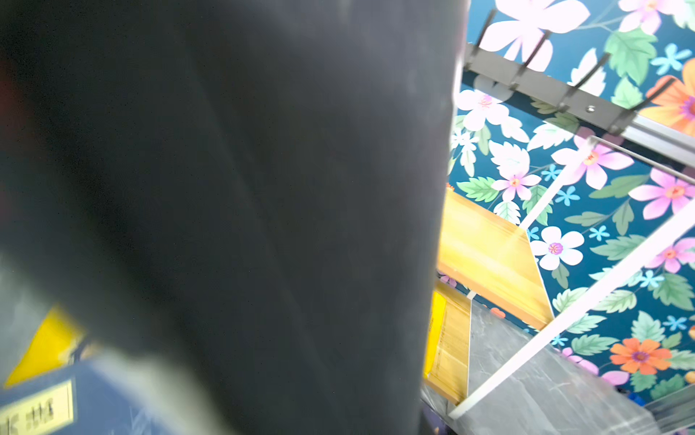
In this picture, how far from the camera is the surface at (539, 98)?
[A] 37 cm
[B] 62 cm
[A]

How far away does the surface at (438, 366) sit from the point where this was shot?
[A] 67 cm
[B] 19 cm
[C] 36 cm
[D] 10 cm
[C]

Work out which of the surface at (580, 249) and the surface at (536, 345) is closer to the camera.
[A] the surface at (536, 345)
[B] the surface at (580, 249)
[A]

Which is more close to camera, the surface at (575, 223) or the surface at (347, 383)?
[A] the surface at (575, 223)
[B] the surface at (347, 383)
[B]

